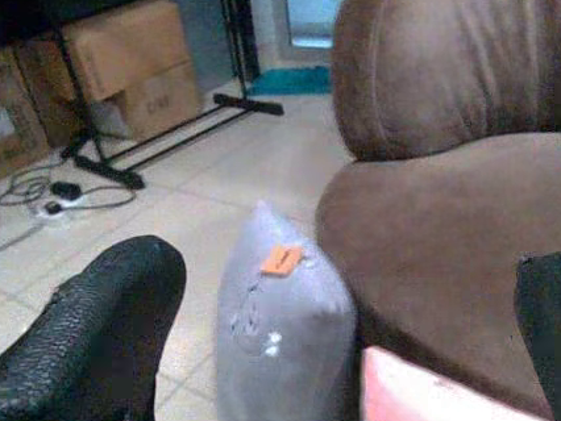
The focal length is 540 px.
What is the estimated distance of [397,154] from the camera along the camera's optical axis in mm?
782

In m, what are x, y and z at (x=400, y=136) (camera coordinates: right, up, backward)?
(0.173, 0.106, -0.770)

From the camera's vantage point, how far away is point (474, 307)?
1.631 ft

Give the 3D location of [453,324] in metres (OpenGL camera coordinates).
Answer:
(0.164, -0.109, -0.499)

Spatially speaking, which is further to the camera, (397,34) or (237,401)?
(397,34)

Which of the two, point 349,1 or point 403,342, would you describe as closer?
point 403,342

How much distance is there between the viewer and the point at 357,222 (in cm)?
65.3

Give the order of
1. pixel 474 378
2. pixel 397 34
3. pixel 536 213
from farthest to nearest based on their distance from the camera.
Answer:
pixel 397 34
pixel 536 213
pixel 474 378

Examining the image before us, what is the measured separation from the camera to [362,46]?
28.79 inches

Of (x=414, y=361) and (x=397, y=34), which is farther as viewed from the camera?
(x=397, y=34)

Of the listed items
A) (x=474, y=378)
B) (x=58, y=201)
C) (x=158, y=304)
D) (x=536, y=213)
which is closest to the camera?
(x=158, y=304)

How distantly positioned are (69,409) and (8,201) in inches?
73.60

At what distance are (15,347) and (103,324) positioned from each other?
0.034 ft

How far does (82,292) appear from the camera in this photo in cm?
7.6

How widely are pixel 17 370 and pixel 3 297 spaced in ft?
4.514

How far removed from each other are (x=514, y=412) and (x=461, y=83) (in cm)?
49.3

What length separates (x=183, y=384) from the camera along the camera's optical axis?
3.168ft

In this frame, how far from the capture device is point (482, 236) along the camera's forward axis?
1.814ft

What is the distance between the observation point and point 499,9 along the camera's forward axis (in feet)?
2.510

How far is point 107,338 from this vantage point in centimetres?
7.1

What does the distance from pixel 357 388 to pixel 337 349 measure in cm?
8.5

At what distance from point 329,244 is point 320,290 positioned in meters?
0.109

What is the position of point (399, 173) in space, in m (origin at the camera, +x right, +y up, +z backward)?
(0.163, 0.050, -0.729)
